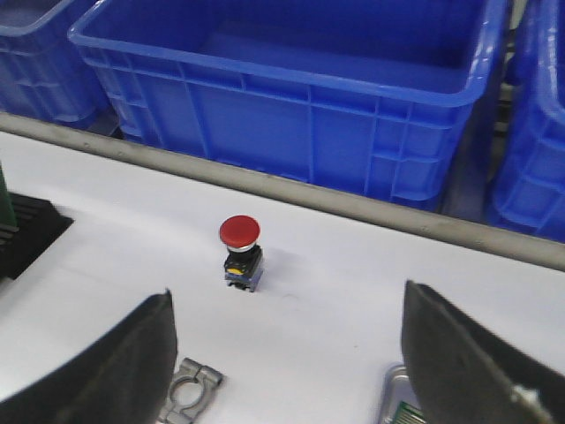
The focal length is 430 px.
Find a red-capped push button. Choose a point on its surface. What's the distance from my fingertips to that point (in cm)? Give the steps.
Where the fingertips would meet: at (291, 321), depth ≈ 11.7 cm
Red-capped push button: at (240, 230), depth ≈ 40.1 cm
Forward = object depth − fingertip depth = 40.1 − 11.7 = 28.4 cm
Right of the fingertips ≈ -3.9 cm
Down from the fingertips ≈ -0.6 cm
Total distance = √(forward² + right² + down²) = √(28.4² + (-3.9)² + (-0.6)²) = 28.7 cm
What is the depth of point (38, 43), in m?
0.50
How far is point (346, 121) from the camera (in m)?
0.42
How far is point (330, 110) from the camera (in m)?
0.41
